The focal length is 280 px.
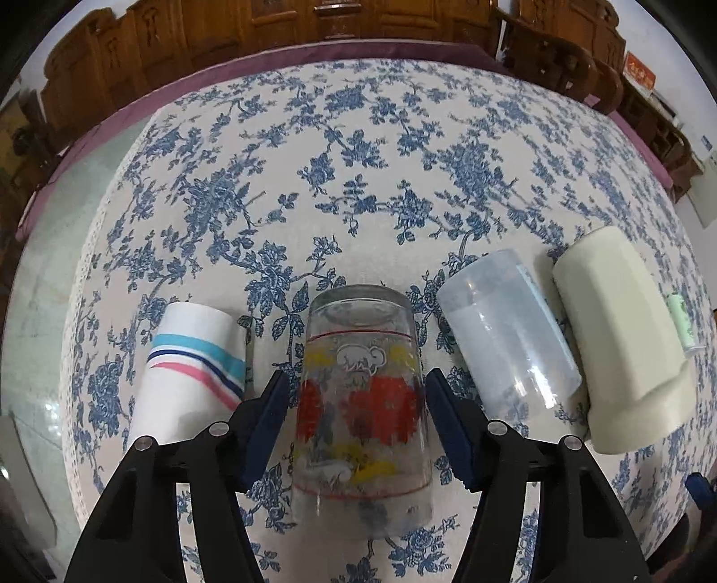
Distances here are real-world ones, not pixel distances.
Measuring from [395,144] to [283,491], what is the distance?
0.938ft

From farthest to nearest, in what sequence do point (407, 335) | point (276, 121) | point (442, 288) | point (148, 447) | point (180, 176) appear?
1. point (276, 121)
2. point (180, 176)
3. point (442, 288)
4. point (407, 335)
5. point (148, 447)

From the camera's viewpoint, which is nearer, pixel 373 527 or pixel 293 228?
pixel 373 527

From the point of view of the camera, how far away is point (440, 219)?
0.634ft

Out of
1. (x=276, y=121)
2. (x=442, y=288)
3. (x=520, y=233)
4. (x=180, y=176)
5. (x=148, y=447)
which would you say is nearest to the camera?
(x=148, y=447)

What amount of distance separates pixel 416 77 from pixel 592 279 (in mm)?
352

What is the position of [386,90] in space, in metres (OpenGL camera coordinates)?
(0.035, 0.267, -0.267)

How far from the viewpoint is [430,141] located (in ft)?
0.746

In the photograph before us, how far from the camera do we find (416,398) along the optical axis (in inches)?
4.09

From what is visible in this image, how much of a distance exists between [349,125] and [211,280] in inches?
7.78

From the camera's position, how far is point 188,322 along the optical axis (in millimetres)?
116

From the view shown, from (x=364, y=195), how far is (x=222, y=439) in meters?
0.188

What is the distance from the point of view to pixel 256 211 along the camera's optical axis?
0.198m

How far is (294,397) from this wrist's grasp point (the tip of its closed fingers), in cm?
4.7

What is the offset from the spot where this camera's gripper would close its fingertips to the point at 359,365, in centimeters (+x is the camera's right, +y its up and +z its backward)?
(0.1, 1.2, 2.8)

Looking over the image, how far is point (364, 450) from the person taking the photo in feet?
0.289

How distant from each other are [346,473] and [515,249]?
0.191 meters

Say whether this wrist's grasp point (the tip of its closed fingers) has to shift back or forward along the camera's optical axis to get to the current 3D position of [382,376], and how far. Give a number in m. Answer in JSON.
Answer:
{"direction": "back", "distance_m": 0.029}

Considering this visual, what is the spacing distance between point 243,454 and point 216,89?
489 mm

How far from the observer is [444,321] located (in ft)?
0.548

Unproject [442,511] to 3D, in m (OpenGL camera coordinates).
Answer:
(0.051, -0.124, -0.126)

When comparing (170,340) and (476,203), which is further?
(476,203)

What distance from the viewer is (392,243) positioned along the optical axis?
18.6 cm

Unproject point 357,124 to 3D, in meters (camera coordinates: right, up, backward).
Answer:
(-0.001, 0.183, -0.236)

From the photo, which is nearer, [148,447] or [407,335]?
[148,447]

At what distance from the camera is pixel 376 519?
0.076 meters

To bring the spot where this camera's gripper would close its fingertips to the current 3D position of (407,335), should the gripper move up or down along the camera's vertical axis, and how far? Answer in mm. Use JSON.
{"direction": "up", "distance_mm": 22}
